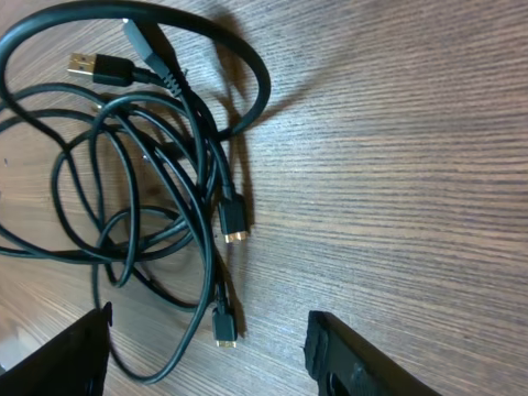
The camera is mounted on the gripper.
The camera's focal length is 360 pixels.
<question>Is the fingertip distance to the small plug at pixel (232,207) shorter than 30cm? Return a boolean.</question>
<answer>True</answer>
